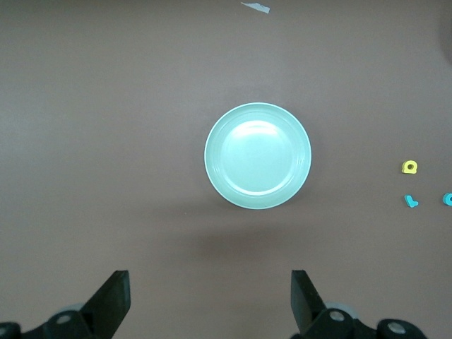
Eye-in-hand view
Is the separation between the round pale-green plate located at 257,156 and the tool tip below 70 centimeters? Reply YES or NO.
YES
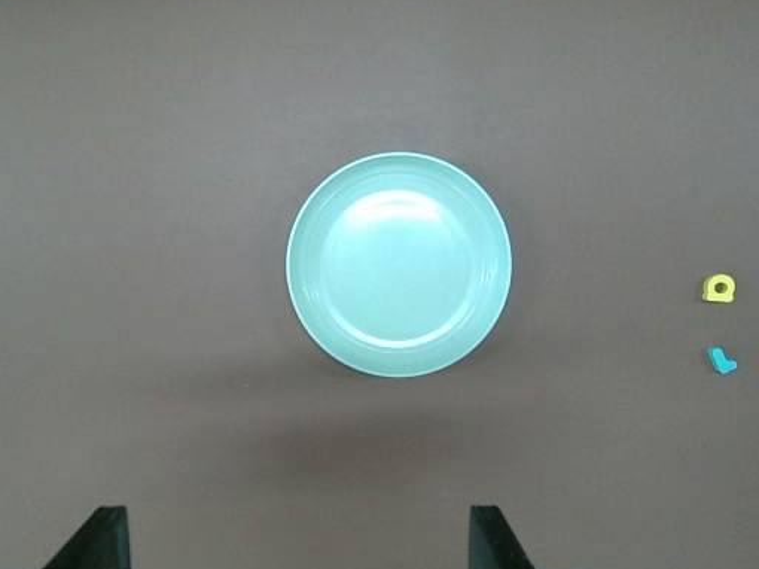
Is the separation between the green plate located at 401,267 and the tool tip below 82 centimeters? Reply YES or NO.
YES
